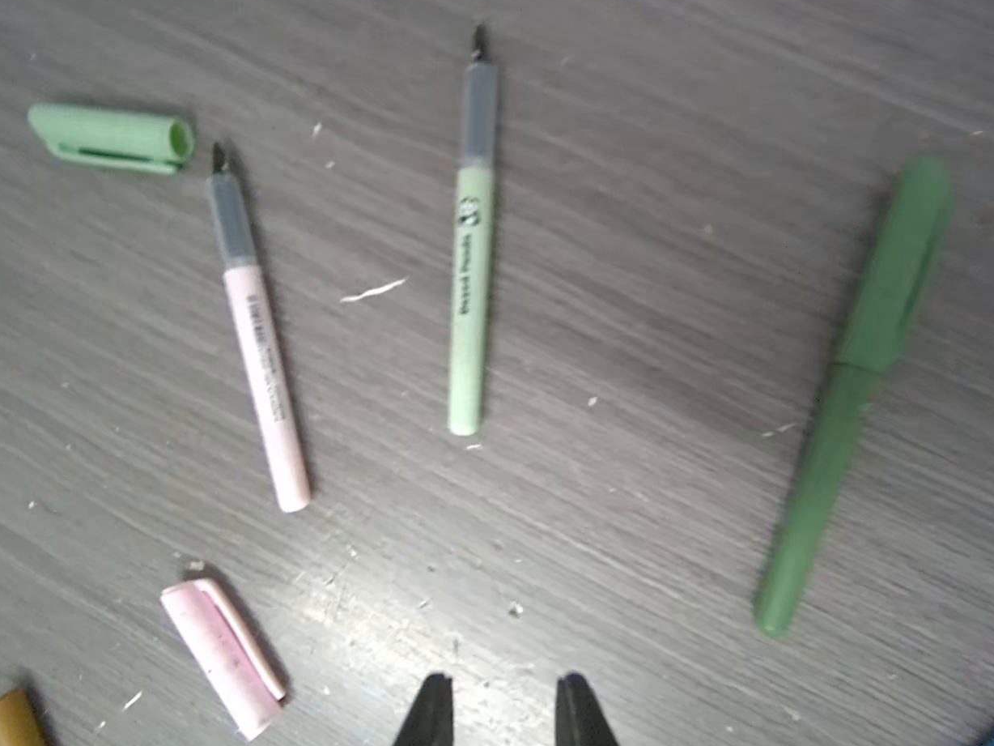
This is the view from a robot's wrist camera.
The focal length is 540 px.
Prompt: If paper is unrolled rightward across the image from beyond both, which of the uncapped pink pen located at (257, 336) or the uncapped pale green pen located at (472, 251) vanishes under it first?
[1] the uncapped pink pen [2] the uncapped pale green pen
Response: 1

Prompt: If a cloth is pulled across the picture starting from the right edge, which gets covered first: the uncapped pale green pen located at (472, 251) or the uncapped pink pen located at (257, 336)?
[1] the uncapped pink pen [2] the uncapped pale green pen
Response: 2

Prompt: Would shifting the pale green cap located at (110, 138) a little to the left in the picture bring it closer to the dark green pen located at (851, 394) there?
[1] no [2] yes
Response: 1

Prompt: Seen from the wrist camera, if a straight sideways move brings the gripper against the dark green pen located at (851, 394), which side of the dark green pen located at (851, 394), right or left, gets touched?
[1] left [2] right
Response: 1

